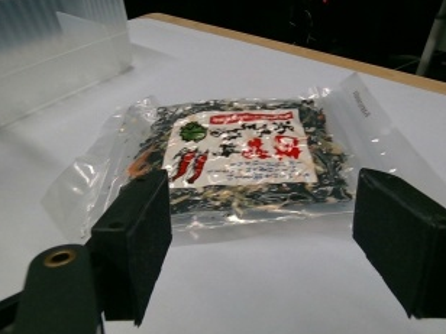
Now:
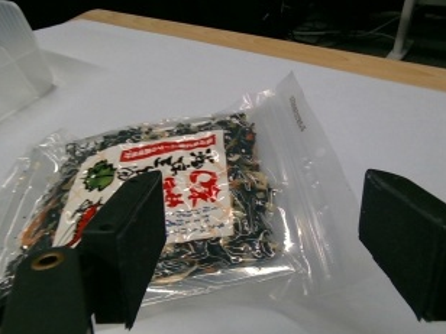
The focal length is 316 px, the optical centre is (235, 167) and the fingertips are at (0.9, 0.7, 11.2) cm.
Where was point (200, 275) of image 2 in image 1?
[292, 207]
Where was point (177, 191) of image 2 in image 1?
[264, 148]
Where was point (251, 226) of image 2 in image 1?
[330, 177]
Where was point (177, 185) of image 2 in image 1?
[264, 144]
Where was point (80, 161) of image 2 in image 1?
[171, 121]
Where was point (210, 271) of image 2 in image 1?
[300, 205]
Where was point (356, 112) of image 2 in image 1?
[409, 110]
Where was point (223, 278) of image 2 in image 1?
[311, 210]
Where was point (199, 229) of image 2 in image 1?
[287, 175]
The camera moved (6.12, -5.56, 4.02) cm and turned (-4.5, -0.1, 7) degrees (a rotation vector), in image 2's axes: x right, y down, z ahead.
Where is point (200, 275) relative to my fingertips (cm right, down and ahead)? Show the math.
In image 1: (292, 207)
Lens distortion: small
Without the rotation = (292, 207) rotated by (4.5, 0.1, -7) degrees = (295, 175)
Parallax in y = 175 - 275 = -100 px
Pixels from centre = 175 - 167 = 8 px
Depth = (focal length * move down - pixels from centre * move ahead) / parallax = (316 * (-5.56) - 8 * 4.02) / (-100) = (-1756.96 - 32.16) / (-100) = -1789.12 / (-100) = 17.9 cm
Right of the camera = (x - centre x) * depth / focal length = (200 - 235) * 17.9 / 316 = -2.0 cm
Down from the camera = (y - centre y) * depth / focal length = (275 - 167) * 17.9 / 316 = 6.1 cm
From the fingertips = (right, down, depth) - fingertips = (-2.0, 6.1, 17.9) - (0.9, 0.7, 11.2) = (-2.9, 5.4, 6.7) cm
Between the fingers? no
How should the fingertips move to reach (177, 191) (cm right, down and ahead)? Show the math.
In image 1: (264, 148)
Lens distortion: small
Without the rotation = (264, 148) rotated by (4.5, 0.1, -7) degrees = (261, 120)
Parallax in x = 261 - 177 = 84 px
Pixels from centre = 261 - 235 = 26 px
Depth = (focal length * move right - pixels from centre * move ahead) / parallax = (316 * 6.12 - 26 * 4.02) / 84 = (1933.92 - 104.52) / 84 = 1829.4 / 84 = 21.8 cm
Right of the camera = (x - centre x) * depth / focal length = (177 - 235) * 21.8 / 316 = -4.0 cm
Down from the camera = (y - centre y) * depth / focal length = (191 - 167) * 21.8 / 316 = 1.7 cm
From the fingertips = (right, down, depth) - fingertips = (-4.0, 1.7, 21.8) - (0.9, 0.7, 11.2) = (-4.9, 1.0, 10.6) cm
Between the fingers? no
